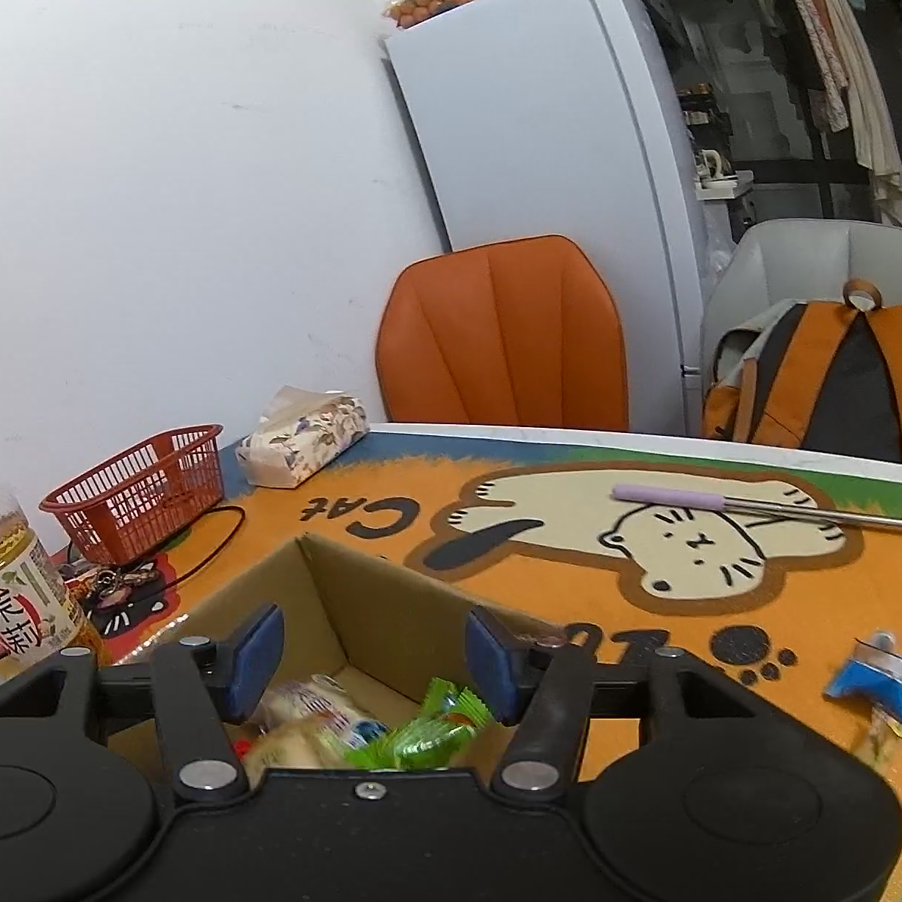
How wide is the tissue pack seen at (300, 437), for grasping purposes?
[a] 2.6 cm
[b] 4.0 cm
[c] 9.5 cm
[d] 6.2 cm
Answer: c
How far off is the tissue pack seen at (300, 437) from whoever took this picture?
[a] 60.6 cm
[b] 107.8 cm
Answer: a
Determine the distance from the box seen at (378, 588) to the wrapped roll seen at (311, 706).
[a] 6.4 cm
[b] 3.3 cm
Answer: a
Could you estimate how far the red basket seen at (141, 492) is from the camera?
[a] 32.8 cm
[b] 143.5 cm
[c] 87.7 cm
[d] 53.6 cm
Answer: d
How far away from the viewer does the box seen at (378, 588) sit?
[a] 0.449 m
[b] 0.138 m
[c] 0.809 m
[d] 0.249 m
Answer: d
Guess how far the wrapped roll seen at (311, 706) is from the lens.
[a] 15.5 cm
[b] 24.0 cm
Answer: b
